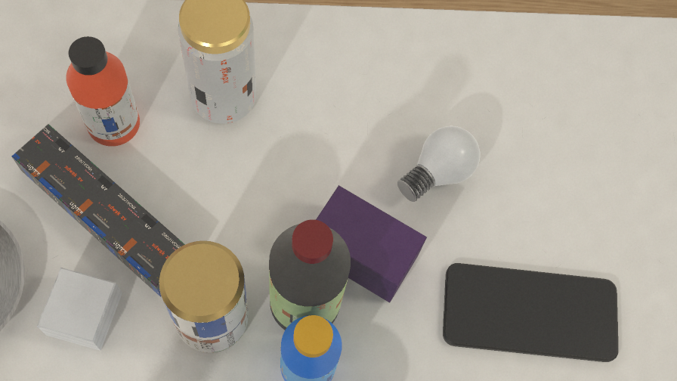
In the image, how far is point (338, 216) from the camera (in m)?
0.791

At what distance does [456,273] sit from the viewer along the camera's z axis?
0.832m

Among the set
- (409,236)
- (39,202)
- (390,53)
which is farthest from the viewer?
(390,53)

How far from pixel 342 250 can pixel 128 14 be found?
0.386 metres

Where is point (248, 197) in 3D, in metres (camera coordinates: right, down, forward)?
(-0.085, 0.007, 0.855)

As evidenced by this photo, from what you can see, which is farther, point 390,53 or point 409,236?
point 390,53

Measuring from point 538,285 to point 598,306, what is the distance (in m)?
0.058

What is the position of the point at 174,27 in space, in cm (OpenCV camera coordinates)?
(-16.8, -16.6, 91.9)

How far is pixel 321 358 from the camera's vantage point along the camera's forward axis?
0.698m

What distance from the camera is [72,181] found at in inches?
32.01

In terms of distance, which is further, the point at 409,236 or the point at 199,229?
the point at 199,229

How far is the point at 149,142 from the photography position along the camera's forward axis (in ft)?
2.854

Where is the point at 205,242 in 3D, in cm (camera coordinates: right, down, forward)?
(-10.5, 4.1, 71.1)

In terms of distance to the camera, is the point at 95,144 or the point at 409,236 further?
the point at 95,144

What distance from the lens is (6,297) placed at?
79.0 centimetres

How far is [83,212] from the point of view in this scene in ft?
2.633

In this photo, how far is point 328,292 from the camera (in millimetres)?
693

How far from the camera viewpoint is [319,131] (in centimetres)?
88.6

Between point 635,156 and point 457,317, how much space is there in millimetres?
255

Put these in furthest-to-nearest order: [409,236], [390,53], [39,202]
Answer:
[390,53] > [39,202] > [409,236]

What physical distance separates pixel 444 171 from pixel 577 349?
20.1cm

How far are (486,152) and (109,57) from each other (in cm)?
37.1

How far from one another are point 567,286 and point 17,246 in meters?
0.500
